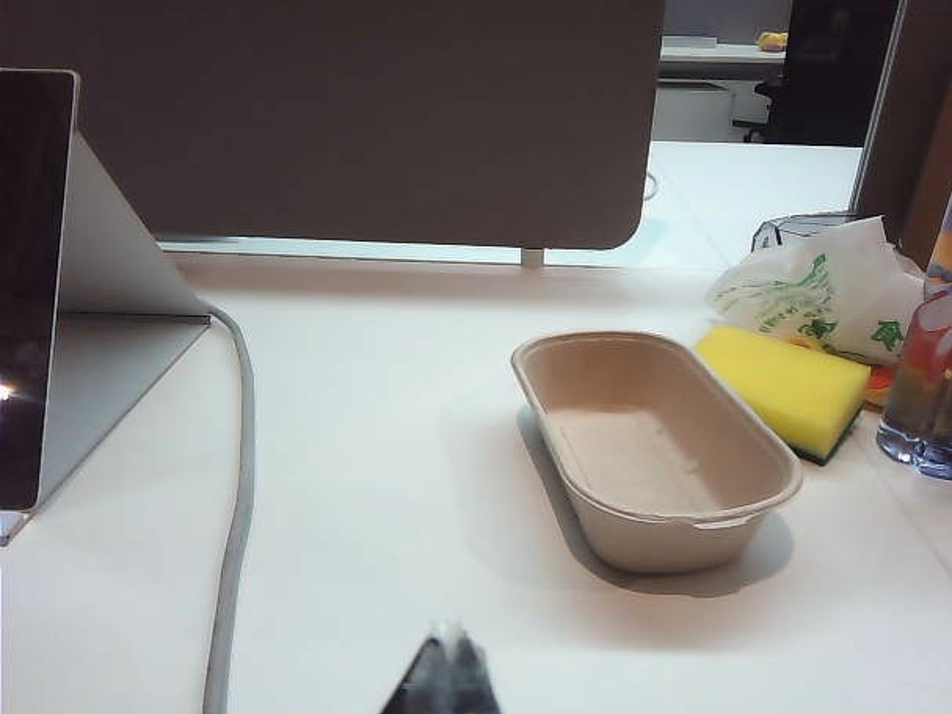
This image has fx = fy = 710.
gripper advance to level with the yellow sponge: 11.6 inches.
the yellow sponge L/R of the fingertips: Right.
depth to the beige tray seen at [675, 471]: 15.8 inches.
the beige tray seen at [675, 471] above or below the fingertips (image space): Above.
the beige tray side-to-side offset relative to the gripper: Right: 3.8 inches.
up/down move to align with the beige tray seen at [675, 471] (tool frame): Down: 6.9 inches.
